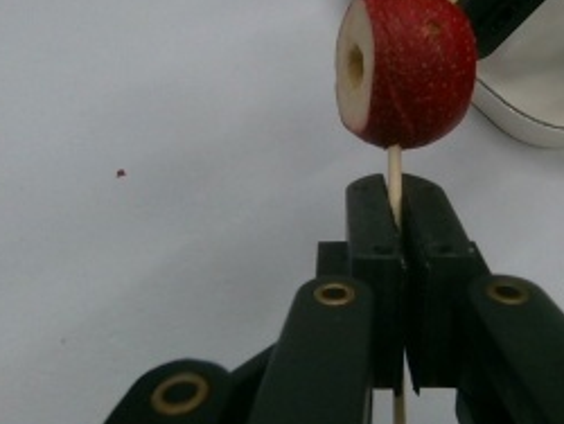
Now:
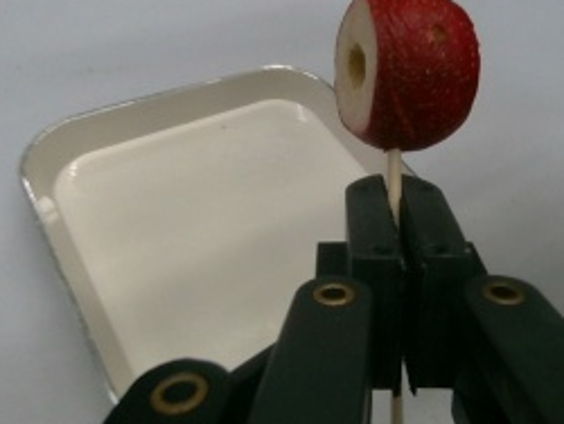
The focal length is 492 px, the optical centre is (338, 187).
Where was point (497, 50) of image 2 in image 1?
out of view
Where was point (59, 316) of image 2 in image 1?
hidden
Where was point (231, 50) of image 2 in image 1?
out of view
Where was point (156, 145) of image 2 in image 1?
out of view
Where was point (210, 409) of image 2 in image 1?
on the gripper
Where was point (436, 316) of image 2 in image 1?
on the gripper
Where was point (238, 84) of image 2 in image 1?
out of view
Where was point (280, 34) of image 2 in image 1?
out of view
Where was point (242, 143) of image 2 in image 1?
out of view
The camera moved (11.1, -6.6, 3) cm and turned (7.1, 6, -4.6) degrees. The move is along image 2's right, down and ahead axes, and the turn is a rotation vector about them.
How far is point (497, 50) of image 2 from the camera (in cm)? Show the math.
Same point in image 1: out of view, so can't triangulate
Estimated depth ≈ 36.0 cm
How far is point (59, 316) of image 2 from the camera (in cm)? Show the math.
Same point in image 1: hidden, so can't triangulate
Estimated depth ≈ 17.8 cm
